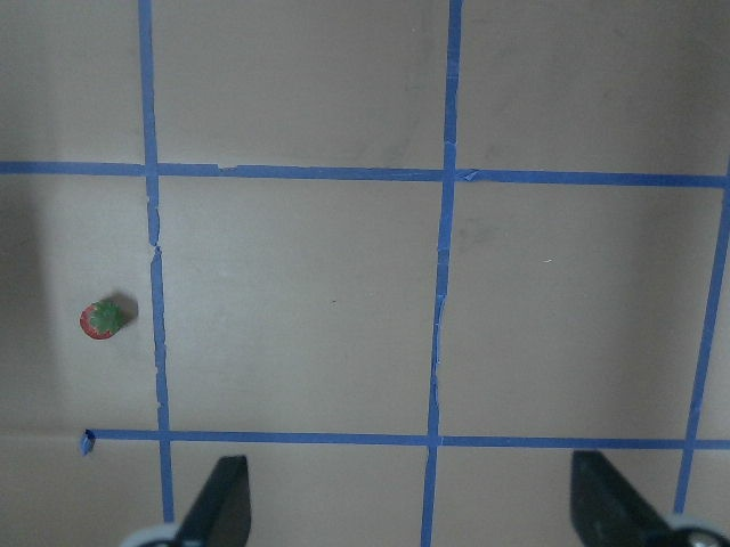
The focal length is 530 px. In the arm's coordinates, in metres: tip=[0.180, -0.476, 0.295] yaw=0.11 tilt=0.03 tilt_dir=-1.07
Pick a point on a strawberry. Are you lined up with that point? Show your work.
Strawberry: pixel (103, 318)
Going straight down, the gripper lands at: (380, 296)
Offset right in the image ~ -0.225 m
Offset up in the image ~ -0.007 m
Image right, in the arm's axes = (cos(yaw), sin(yaw)) = (cos(0.11), sin(0.11)) = (0.994, 0.110)
Image up, in the arm's axes = (-sin(yaw), cos(yaw)) = (-0.110, 0.994)
Move = offset right * image right + offset up * image up = -0.225 * (0.994, 0.110) + (-0.007) * (-0.110, 0.994) = (-0.223, -0.032) m
Target = tip + move = (0.180, -0.476) + (-0.223, -0.032) = (-0.043, -0.508) m
Distance to move = sqrt((-0.223)**2 + (-0.032)**2) = 0.225 m
Lined up (within 0.02 m)? 0.225 >= 0.02, so no
